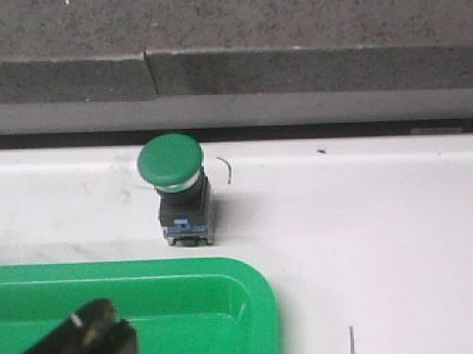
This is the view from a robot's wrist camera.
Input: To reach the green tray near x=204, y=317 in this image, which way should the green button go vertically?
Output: down
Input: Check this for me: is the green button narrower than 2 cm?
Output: no
